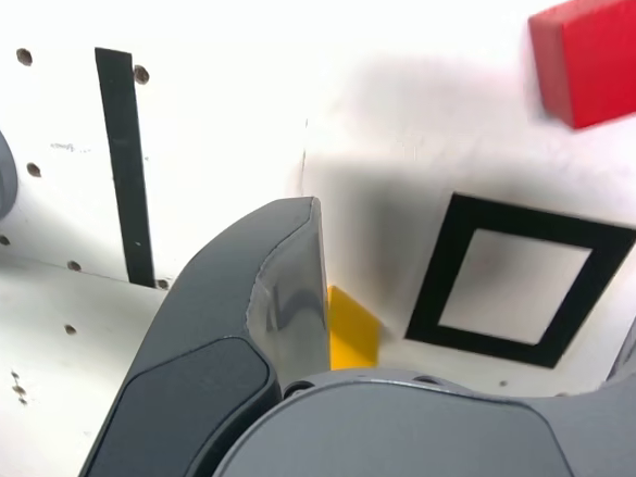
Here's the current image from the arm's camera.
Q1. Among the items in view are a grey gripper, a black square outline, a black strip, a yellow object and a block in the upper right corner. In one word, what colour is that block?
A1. Red

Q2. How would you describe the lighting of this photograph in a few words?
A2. Bright, with overexposed white areas

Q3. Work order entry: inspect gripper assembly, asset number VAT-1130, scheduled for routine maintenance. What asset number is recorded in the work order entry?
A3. The asset number recorded in the work order entry is VAT-1130.

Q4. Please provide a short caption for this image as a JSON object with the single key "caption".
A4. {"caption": "A grey robotic gripper above a white surface with coloured blocks and black markings"}

Q5. what's the real distance the point at (486, 1) to the red cube near (607, 50)
Use cm. Tell me briefly.
A5. Best guess: 5.5 cm.

